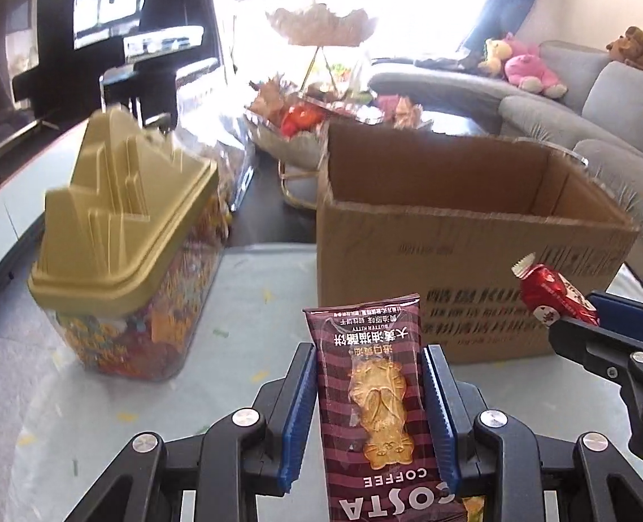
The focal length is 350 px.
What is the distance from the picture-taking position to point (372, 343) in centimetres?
11.8

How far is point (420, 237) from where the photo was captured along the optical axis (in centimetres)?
18.3

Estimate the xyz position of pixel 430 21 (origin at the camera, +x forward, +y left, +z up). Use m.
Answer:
(3.045, -1.109, 2.679)

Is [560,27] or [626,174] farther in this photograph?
[560,27]

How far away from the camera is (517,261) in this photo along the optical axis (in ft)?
0.63

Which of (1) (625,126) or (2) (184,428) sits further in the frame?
(1) (625,126)

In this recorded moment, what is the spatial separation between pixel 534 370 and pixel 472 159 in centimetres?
20.6

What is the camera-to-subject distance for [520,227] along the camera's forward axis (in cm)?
17.5

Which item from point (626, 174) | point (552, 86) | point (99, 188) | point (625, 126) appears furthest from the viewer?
point (552, 86)

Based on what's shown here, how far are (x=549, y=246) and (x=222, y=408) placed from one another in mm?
255

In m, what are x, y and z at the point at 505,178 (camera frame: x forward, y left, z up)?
(0.305, -0.181, 0.084)

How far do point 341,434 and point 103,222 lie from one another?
0.657ft

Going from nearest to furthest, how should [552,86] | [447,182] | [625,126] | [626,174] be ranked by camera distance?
[447,182] → [626,174] → [625,126] → [552,86]

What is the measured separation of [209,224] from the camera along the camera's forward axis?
34.1 centimetres

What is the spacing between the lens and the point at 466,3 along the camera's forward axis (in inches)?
107.33

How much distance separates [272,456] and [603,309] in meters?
0.16

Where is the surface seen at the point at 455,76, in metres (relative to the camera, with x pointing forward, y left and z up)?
(1.617, -0.702, 1.026)

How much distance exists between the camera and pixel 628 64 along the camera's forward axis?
1.15m

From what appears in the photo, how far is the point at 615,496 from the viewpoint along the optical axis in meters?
0.04

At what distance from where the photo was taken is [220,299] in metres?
0.33

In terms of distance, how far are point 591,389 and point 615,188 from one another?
939mm

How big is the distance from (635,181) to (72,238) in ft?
4.07
